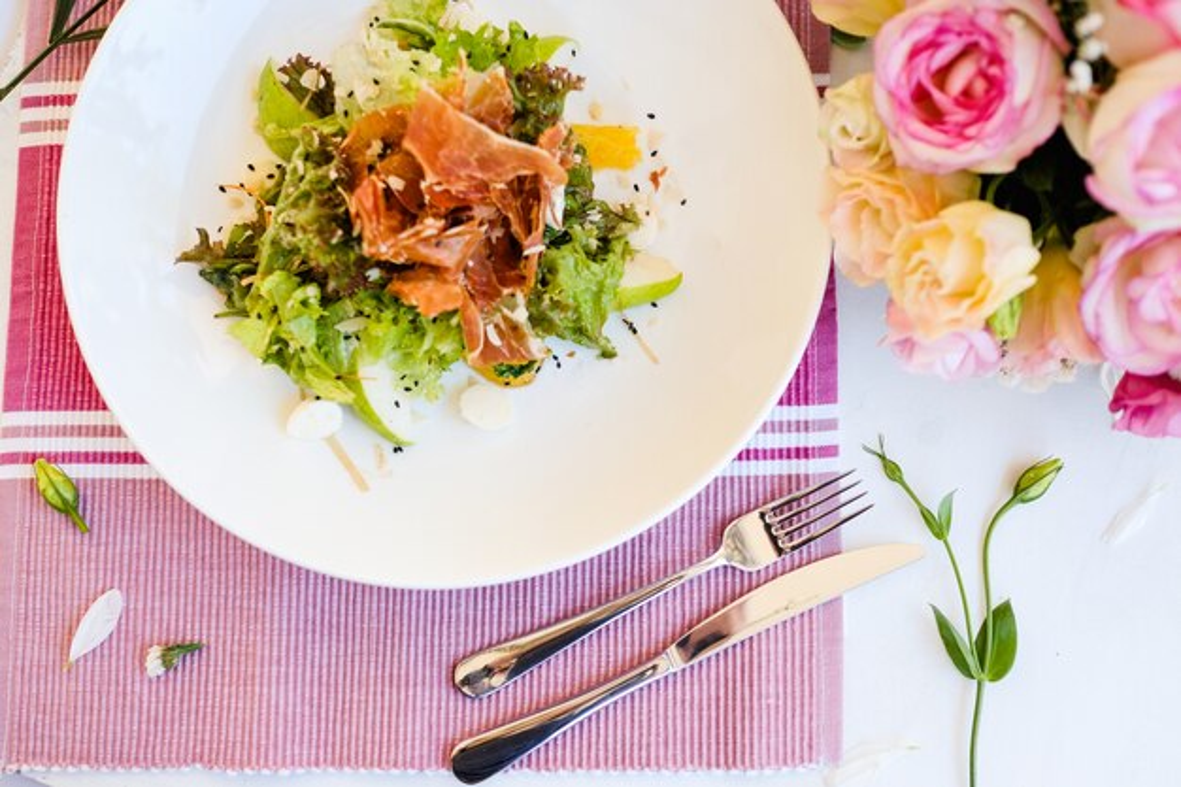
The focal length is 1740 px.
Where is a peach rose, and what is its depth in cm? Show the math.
Pixel: (883, 212)
Endpoints: (834, 240), (964, 172)
Apparent span = √((964 − 834)² + (240 − 172)²) = 147 px
True span ≈ 5.5 cm
Distance from the camera = focal length × true span / apparent span = 1740 × 5.5 / 147 = 65.1 cm
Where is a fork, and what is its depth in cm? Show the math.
Pixel: (734, 550)
Endpoints: (459, 686), (859, 482)
Apparent span = √((859 − 459)² + (686 − 482)²) = 449 px
True span ≈ 19.8 cm
Distance from the camera = focal length × true span / apparent span = 1740 × 19.8 / 449 = 76.7 cm
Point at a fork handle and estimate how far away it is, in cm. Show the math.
Pixel: (557, 636)
Endpoints: (457, 686), (723, 557)
Apparent span = √((723 − 457)² + (686 − 557)²) = 296 px
True span ≈ 13.1 cm
Distance from the camera = focal length × true span / apparent span = 1740 × 13.1 / 296 = 77.0 cm
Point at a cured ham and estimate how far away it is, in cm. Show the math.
Pixel: (459, 210)
Endpoints: (425, 89), (504, 361)
Apparent span = √((504 − 425)² + (361 − 89)²) = 283 px
True span ≈ 11.6 cm
Distance from the camera = focal length × true span / apparent span = 1740 × 11.6 / 283 = 71.3 cm
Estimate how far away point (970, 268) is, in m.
0.615
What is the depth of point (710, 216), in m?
0.764
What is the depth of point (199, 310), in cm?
76.0
